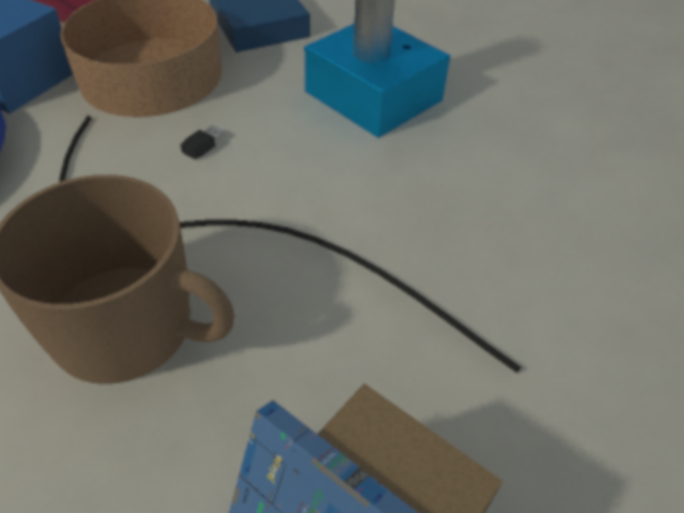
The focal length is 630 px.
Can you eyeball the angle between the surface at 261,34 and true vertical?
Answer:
0 deg
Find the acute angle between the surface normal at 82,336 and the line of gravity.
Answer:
87 deg
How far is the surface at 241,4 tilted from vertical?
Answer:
90 deg
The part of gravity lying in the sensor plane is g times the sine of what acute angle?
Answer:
43 deg
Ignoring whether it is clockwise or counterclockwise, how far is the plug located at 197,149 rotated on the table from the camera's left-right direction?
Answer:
54 deg
